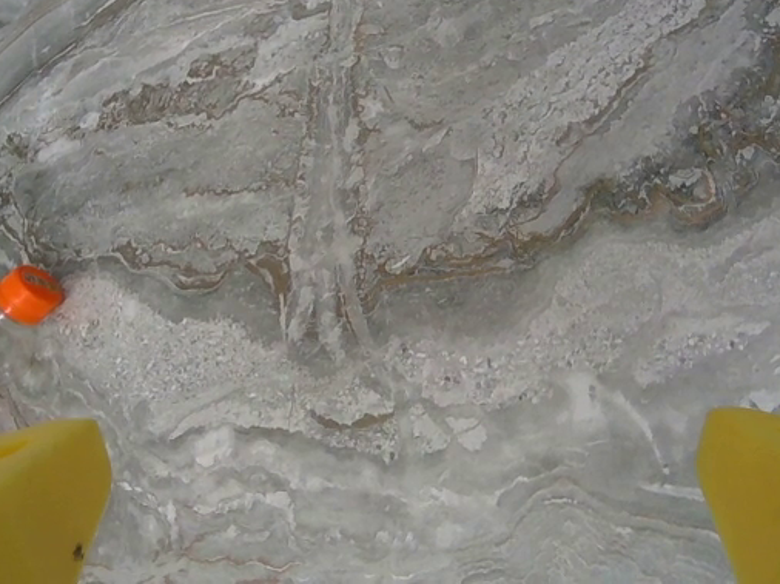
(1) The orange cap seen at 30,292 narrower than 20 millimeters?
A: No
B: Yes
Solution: A
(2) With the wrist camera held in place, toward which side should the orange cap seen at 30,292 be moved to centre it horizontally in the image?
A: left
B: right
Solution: B
